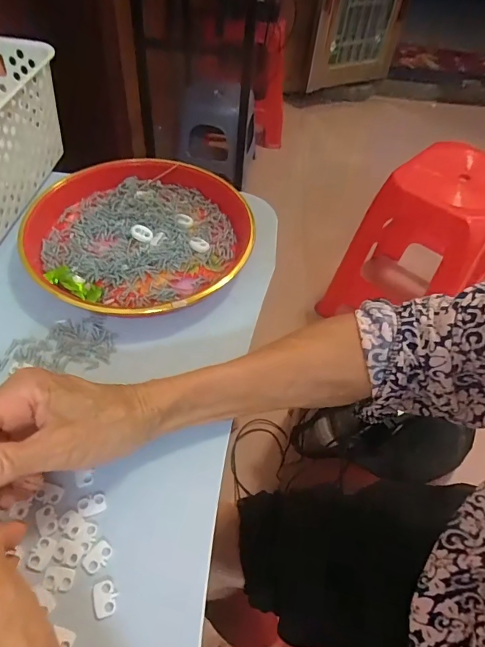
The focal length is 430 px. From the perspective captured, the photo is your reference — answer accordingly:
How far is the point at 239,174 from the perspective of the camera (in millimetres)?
2332

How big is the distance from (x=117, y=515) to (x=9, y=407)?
0.10 meters

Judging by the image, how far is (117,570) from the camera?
253 millimetres

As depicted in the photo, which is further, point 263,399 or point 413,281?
point 413,281

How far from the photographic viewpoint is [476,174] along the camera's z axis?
1063mm

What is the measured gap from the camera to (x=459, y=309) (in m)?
0.30

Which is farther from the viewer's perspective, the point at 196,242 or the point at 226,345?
the point at 196,242

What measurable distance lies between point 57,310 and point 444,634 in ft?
1.32

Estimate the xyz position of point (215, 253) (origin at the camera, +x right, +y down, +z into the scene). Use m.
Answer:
(-0.028, -0.070, 0.432)

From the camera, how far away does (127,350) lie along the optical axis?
35.9cm

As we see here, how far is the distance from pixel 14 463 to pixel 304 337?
20.5cm

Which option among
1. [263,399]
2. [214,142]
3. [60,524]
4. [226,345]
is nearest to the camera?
[60,524]

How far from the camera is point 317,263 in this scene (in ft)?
5.21

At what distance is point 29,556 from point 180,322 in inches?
8.31

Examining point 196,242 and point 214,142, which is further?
point 214,142

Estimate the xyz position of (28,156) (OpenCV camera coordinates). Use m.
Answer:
(-0.228, -0.178, 0.450)

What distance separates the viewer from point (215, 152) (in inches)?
88.20

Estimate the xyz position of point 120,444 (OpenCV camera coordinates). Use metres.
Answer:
(-0.074, 0.074, 0.255)

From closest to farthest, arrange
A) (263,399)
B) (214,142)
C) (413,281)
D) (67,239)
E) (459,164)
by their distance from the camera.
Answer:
(263,399), (67,239), (459,164), (413,281), (214,142)

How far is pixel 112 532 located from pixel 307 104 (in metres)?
2.70

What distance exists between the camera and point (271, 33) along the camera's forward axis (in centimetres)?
175.0

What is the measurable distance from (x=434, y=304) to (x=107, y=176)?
0.36m

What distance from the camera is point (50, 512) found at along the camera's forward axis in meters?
0.27
